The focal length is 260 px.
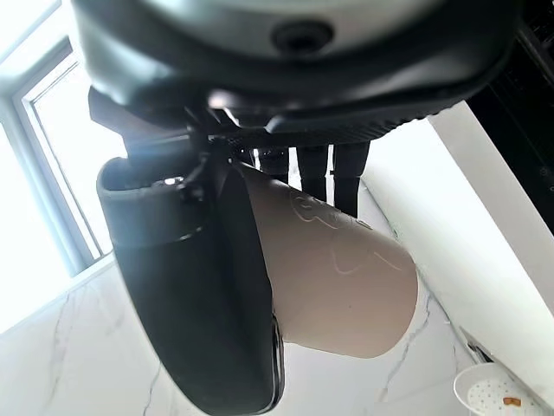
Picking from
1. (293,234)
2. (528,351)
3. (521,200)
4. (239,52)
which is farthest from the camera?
(528,351)

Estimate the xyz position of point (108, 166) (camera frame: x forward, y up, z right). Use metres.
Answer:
(0.055, 0.011, -0.035)

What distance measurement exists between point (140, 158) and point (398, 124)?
0.066 metres

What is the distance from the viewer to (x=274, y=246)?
0.308ft

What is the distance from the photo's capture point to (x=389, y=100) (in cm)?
5.1

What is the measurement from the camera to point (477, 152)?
249 millimetres

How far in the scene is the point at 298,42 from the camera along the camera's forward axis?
4.2cm

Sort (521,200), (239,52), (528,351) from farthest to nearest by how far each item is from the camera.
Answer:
(528,351)
(521,200)
(239,52)

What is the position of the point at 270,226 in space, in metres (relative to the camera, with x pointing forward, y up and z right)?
(0.094, -0.004, -0.002)

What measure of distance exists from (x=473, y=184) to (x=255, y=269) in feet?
0.888

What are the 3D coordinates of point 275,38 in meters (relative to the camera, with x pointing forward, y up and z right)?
(0.042, 0.029, 0.000)

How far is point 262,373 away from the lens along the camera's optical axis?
7.2 cm

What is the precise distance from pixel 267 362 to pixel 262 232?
0.040 metres

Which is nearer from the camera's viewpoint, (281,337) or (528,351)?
(281,337)

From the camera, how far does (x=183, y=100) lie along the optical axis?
0.162ft

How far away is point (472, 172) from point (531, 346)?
0.810ft

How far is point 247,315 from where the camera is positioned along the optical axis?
6.6 cm

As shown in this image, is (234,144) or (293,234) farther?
(293,234)

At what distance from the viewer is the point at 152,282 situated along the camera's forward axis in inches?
2.18

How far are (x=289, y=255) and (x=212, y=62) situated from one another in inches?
2.69

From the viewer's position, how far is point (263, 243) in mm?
92

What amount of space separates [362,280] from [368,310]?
1.4 centimetres

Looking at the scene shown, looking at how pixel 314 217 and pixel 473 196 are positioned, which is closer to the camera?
pixel 314 217
